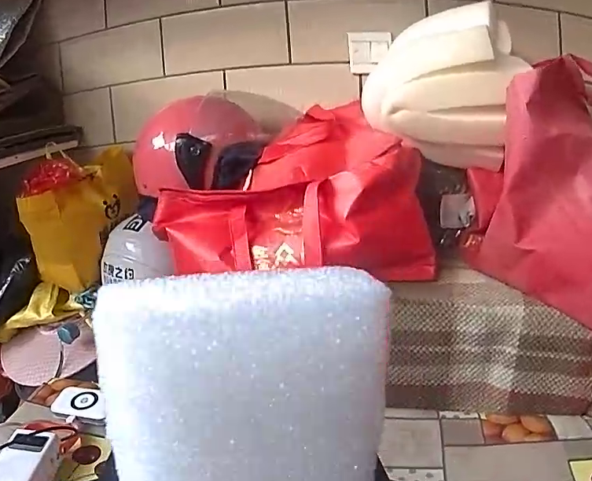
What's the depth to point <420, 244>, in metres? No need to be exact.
0.68
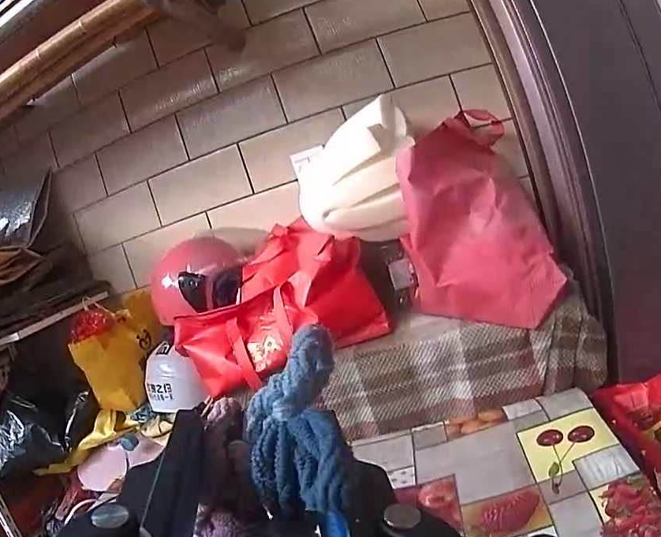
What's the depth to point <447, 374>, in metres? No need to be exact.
0.84
